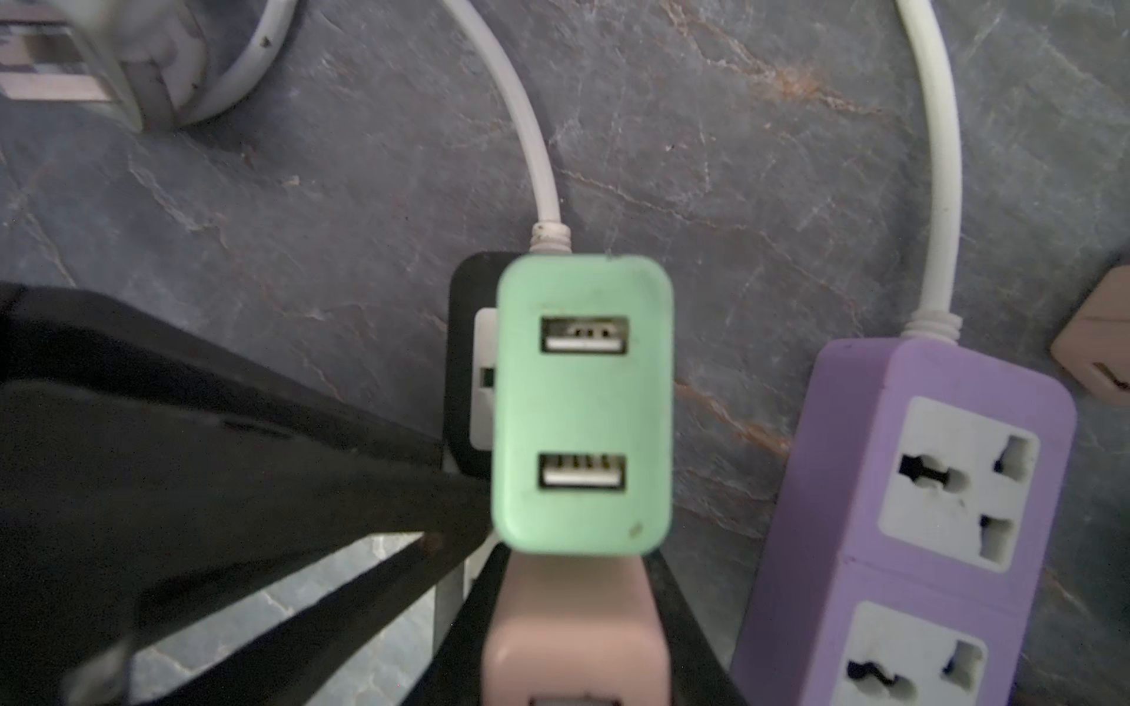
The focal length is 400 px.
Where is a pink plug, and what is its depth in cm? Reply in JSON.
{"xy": [576, 636], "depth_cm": 5.4}
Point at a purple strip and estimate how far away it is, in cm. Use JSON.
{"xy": [916, 520], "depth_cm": 9.9}
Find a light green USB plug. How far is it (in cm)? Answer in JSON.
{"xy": [584, 404], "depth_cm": 5.6}
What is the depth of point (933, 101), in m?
0.126
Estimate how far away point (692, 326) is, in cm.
13.3
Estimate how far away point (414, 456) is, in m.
0.102
